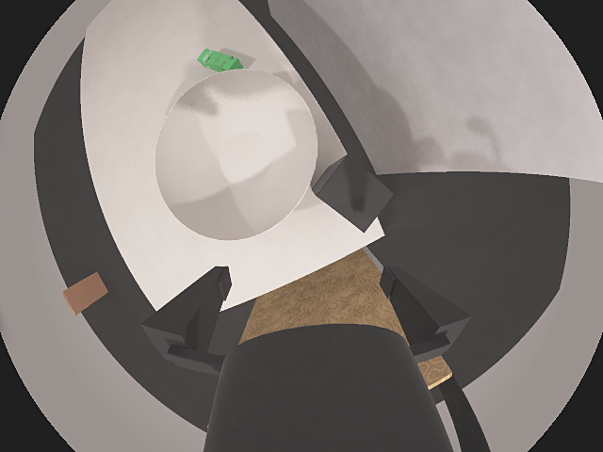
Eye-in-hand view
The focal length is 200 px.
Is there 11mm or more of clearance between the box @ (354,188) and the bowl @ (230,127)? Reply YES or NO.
NO
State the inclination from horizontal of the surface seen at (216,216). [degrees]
About 53°
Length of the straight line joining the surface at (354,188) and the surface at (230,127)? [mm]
About 262mm
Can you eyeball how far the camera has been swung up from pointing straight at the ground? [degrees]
About 13°
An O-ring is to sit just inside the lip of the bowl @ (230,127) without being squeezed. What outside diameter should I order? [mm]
About 243mm
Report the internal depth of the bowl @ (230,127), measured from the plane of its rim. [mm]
About 97mm
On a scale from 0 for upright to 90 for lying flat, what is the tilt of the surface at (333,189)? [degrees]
About 90°
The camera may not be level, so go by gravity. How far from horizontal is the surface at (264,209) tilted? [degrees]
About 48°
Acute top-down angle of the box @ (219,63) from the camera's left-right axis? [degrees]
About 33°
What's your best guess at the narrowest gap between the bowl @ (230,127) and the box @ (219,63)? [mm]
About 60mm
